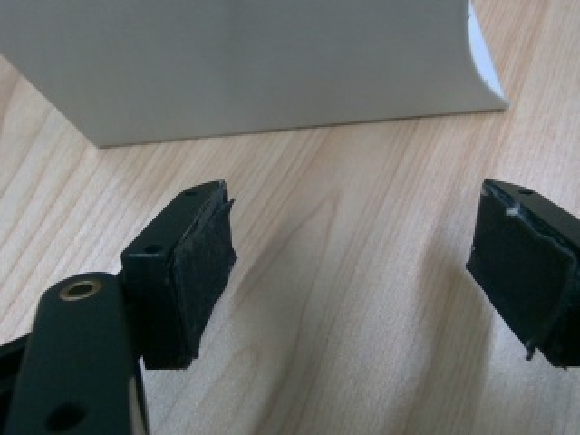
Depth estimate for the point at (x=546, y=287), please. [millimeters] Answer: Around 68 mm.
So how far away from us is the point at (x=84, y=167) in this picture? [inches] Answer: Around 5.3 in.
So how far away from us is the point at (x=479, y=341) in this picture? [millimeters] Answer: Around 97 mm.
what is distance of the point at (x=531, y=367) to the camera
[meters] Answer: Around 0.093 m.
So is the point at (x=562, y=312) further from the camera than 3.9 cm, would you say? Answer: Yep.
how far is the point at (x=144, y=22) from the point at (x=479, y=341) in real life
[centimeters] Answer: Around 11.6 cm.
